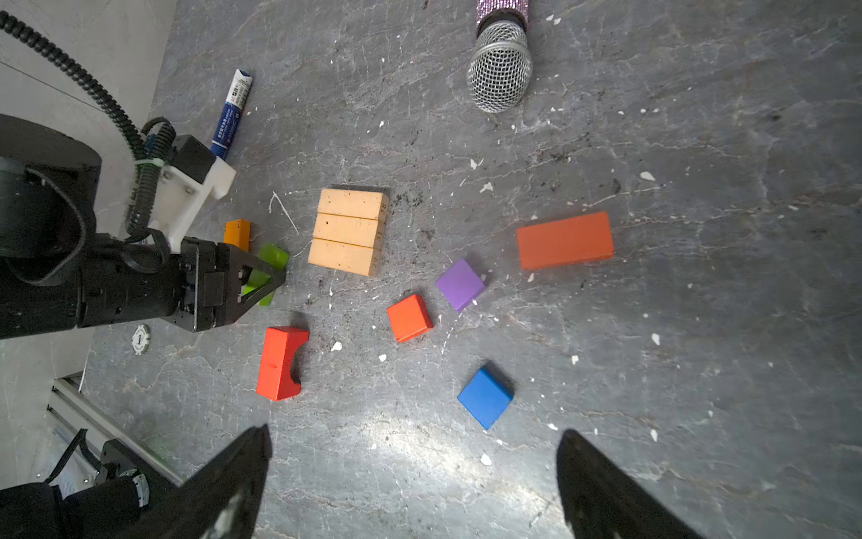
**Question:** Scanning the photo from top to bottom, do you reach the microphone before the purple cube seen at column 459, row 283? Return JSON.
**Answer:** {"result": "yes"}

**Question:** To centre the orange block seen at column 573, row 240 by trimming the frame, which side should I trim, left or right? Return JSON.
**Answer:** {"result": "left"}

